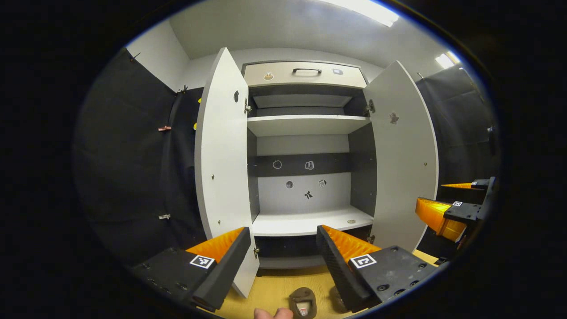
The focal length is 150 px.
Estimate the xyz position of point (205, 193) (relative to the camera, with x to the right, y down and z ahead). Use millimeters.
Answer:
(-126, 62, 201)

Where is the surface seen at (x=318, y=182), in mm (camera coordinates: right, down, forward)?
(188, 138, 731)

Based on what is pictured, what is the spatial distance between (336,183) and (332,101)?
496mm

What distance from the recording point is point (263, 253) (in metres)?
0.520

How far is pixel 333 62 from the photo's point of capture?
1.634ft

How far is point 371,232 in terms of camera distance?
0.407 metres

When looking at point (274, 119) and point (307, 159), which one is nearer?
point (274, 119)

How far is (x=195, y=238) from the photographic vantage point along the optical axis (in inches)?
30.98

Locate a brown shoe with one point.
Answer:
(303, 303)

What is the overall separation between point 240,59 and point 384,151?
1480 millimetres

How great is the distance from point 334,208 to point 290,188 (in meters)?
0.263

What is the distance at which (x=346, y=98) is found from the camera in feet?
1.966

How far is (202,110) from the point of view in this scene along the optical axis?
8.07 inches

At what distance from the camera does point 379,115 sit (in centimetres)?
39.4

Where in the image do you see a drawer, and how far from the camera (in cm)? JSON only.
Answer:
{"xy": [304, 75], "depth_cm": 48.4}

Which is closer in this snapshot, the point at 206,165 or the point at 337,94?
the point at 206,165

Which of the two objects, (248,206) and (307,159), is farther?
(307,159)

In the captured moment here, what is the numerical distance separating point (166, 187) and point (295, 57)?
1688mm

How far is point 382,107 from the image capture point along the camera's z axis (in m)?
0.367

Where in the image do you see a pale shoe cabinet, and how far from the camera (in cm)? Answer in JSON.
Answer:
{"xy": [306, 125], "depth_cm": 56.5}
